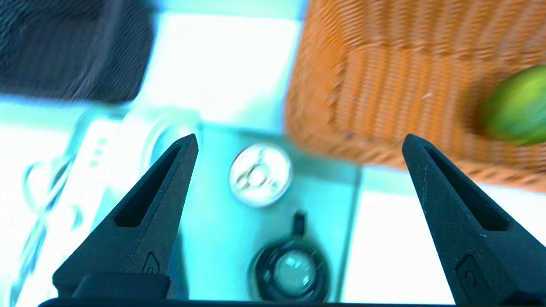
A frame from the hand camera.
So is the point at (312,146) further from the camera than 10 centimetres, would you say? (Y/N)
Y

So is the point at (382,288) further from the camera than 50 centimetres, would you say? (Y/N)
N

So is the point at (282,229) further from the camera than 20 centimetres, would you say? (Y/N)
Y

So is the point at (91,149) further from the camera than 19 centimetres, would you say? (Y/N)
Y

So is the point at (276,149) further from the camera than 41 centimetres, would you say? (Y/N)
N

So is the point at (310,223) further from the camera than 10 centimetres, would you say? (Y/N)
Y

